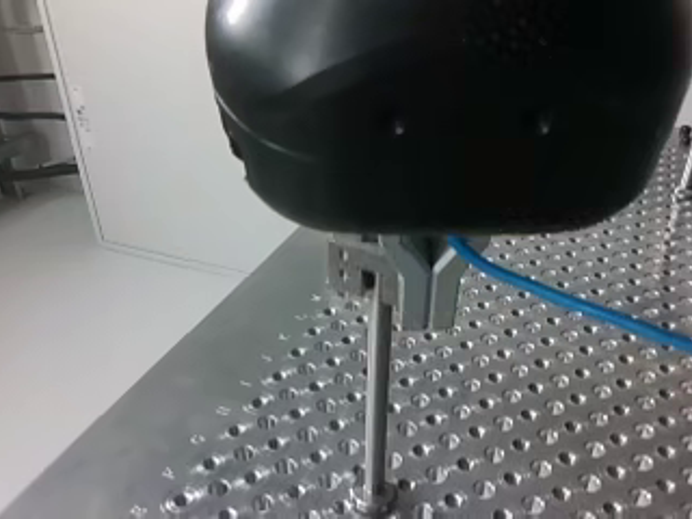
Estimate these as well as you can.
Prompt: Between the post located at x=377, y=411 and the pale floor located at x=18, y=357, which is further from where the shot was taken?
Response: pale floor

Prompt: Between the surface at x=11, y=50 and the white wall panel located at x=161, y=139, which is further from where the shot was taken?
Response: surface at x=11, y=50

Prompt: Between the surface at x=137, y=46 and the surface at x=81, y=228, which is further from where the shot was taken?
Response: surface at x=81, y=228

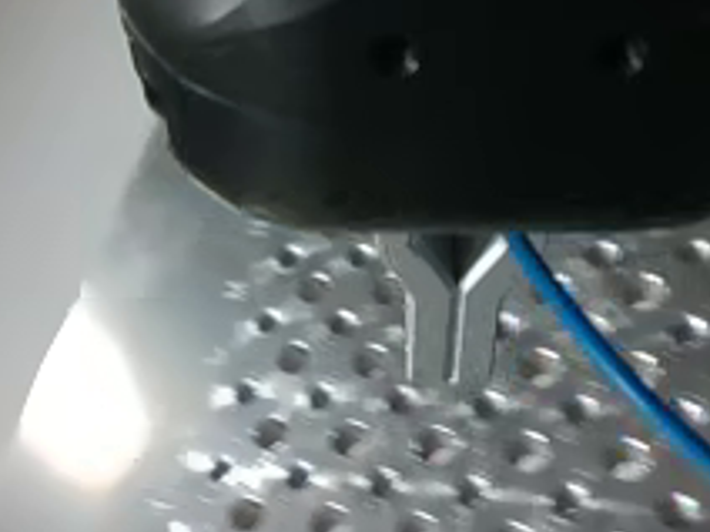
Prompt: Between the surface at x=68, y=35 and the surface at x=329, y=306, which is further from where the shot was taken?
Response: surface at x=68, y=35

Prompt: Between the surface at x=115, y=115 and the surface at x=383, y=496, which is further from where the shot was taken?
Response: surface at x=115, y=115

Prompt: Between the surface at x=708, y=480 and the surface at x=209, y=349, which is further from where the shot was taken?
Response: surface at x=209, y=349

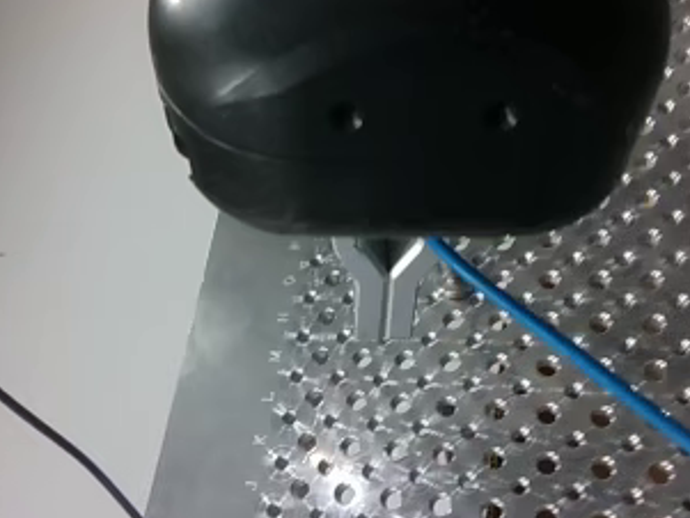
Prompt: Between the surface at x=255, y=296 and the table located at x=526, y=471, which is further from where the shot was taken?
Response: surface at x=255, y=296

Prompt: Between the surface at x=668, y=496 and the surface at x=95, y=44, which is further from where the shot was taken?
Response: surface at x=95, y=44

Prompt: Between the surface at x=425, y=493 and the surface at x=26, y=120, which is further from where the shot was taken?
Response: surface at x=26, y=120

